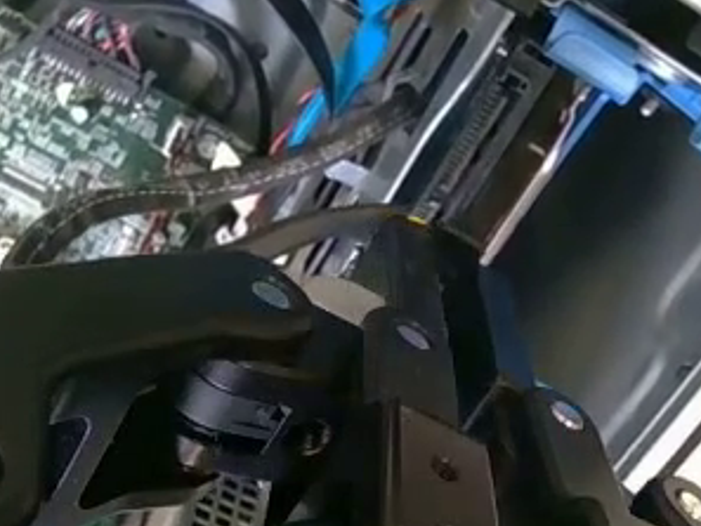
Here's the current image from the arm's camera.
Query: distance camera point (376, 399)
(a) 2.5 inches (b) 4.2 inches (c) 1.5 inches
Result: (b) 4.2 inches
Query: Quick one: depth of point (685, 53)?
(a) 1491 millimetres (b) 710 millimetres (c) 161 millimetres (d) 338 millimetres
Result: (c) 161 millimetres
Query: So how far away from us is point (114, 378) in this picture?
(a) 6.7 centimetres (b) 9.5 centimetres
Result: (b) 9.5 centimetres
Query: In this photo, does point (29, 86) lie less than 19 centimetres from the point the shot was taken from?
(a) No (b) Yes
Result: (a) No
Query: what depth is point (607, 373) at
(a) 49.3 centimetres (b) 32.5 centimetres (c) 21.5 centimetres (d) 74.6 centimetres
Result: (c) 21.5 centimetres
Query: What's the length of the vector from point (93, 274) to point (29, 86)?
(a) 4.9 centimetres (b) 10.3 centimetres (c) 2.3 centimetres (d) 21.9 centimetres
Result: (d) 21.9 centimetres
